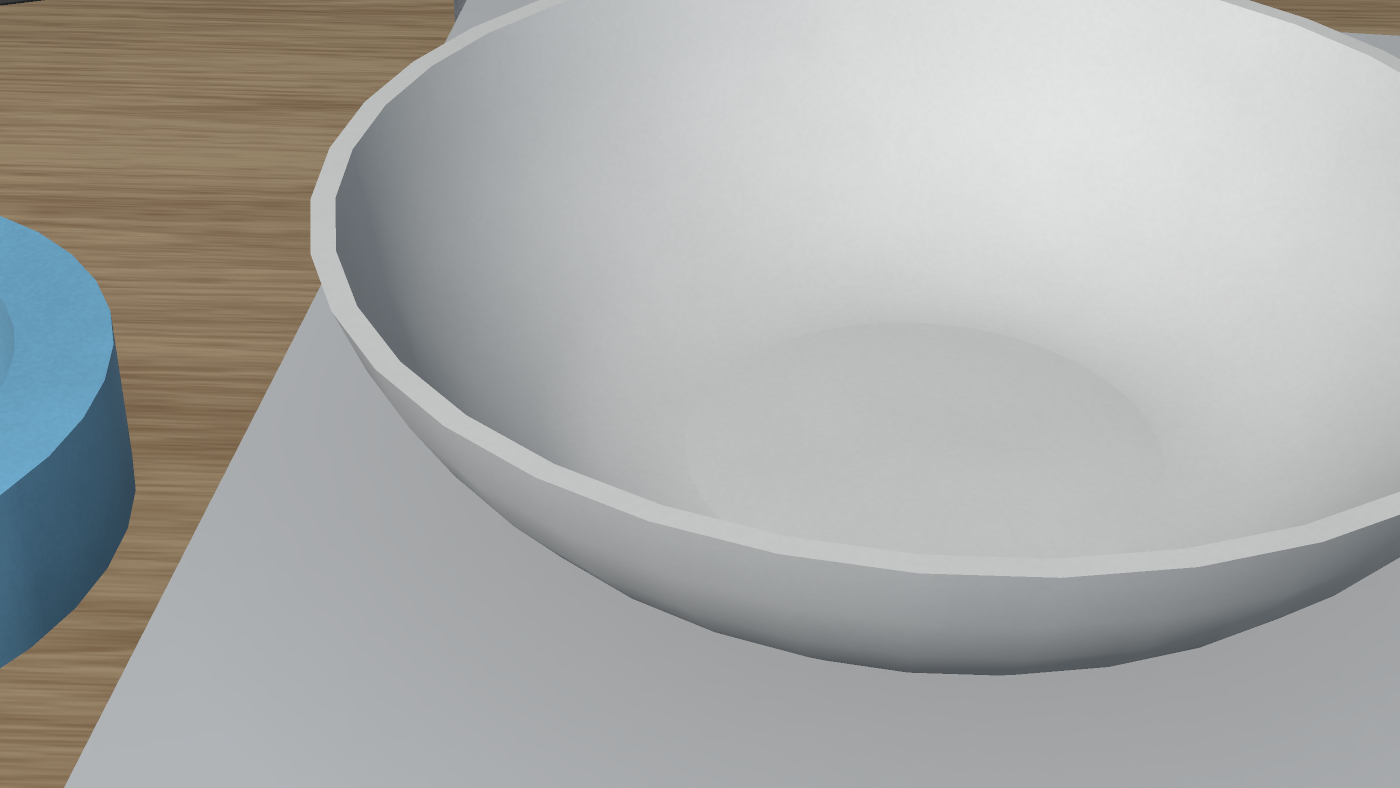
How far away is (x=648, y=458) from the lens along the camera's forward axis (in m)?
0.299

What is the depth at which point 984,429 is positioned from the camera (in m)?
0.307

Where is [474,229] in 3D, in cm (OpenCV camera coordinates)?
(-3.1, -2.2, 31.0)

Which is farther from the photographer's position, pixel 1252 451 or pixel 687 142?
pixel 687 142

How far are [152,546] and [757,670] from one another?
0.089m

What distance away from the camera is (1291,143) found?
1.064ft

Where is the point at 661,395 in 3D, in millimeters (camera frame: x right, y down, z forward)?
(-5, 0, 312)

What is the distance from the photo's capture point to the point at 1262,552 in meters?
0.220

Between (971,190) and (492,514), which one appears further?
(971,190)

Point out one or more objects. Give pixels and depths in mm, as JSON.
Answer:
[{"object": "bowl", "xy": [898, 312], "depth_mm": 332}]

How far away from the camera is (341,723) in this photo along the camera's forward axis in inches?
10.31

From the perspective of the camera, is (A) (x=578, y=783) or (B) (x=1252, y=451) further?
(B) (x=1252, y=451)

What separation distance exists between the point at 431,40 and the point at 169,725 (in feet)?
0.692

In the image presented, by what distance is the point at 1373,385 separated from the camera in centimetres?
29.5

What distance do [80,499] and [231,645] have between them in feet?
0.111

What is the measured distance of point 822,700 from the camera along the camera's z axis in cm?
26.6

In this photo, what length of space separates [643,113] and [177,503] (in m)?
0.088

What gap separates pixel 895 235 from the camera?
34.1 centimetres
